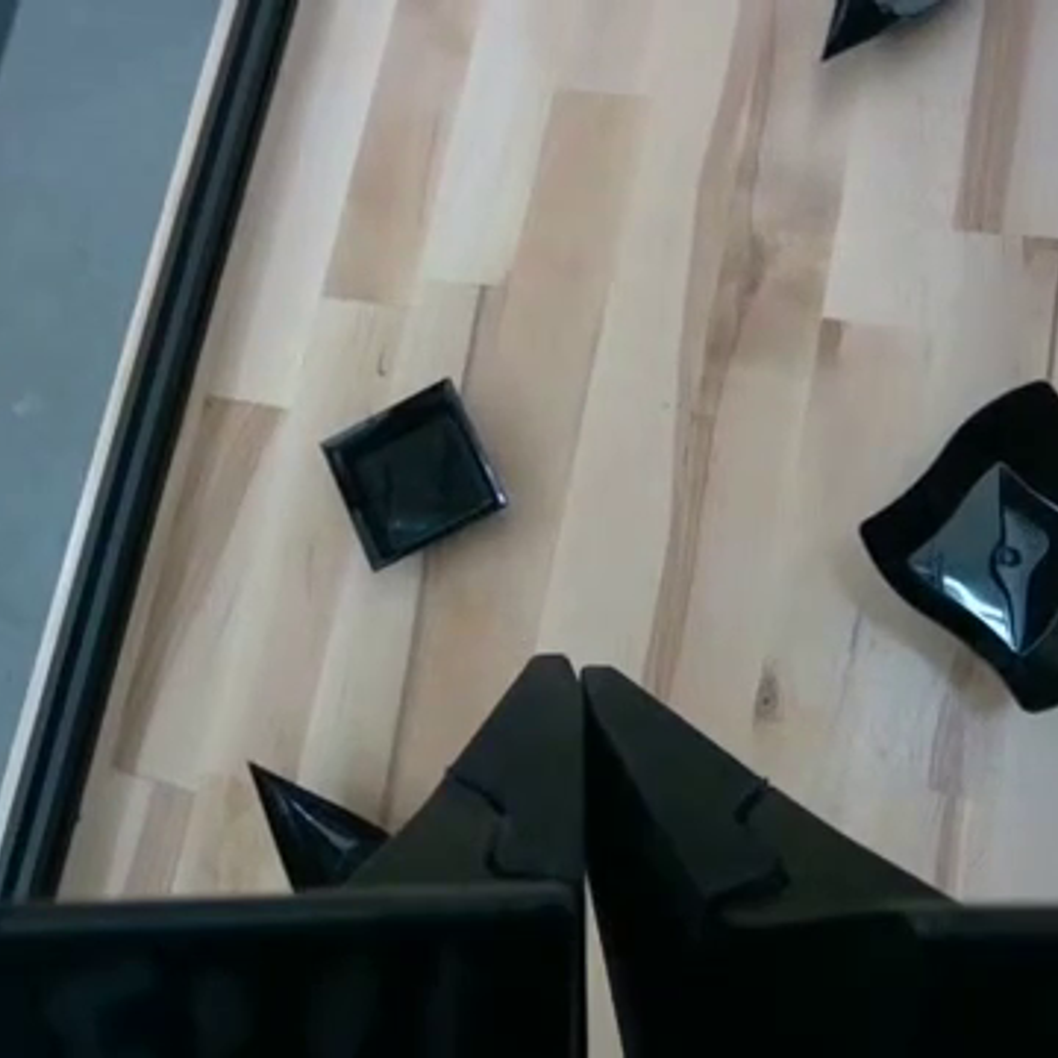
**Question:** will need to grip the black square mini plate at (418,483), how wide is it
Report lengths in cm.
**Answer:** 6.0 centimetres.

**Question:** what is distance of the black square mini plate at (418,483) to the camera
Report lengths in cm.
**Answer:** 39.9 centimetres.

